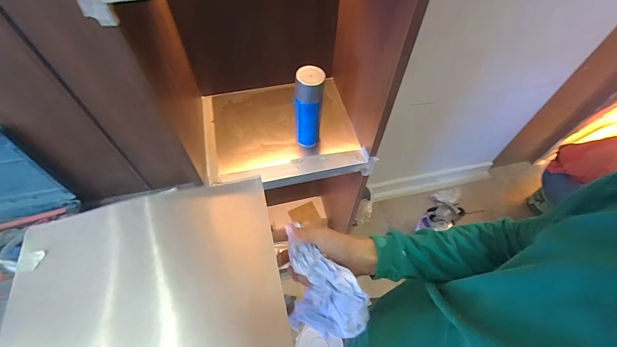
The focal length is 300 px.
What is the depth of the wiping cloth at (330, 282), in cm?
42.1
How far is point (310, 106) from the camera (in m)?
0.682
